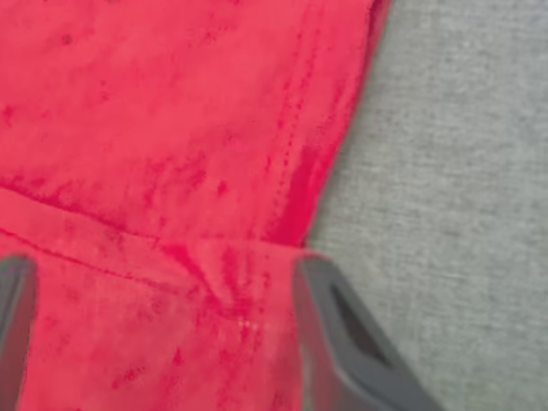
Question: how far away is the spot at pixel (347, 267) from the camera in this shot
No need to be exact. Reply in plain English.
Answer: The estimated depth of the spot at pixel (347, 267) from the camera is 15 cm.

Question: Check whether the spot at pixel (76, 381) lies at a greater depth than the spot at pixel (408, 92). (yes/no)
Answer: No

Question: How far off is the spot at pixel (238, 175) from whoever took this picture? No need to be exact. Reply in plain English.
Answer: From the viewpoint of this photo, the spot at pixel (238, 175) is 16 cm away.

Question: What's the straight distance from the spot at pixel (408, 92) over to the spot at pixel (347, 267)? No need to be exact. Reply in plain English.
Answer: distance from the spot at pixel (408, 92) to the spot at pixel (347, 267) is roughly 5 cm

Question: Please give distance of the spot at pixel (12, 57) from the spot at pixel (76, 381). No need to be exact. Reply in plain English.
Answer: The distance of the spot at pixel (12, 57) from the spot at pixel (76, 381) is about 9 cm.

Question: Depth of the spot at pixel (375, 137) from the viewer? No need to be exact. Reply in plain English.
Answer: The z-distance from the camera to the spot at pixel (375, 137) is 16 cm.

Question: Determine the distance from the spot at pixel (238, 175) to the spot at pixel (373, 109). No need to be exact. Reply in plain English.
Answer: The 3D distance between the spot at pixel (238, 175) and the spot at pixel (373, 109) comes to 4 cm.

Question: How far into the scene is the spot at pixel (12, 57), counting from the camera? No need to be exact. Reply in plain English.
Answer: Along the camera's viewing axis, the spot at pixel (12, 57) is 18 cm out.

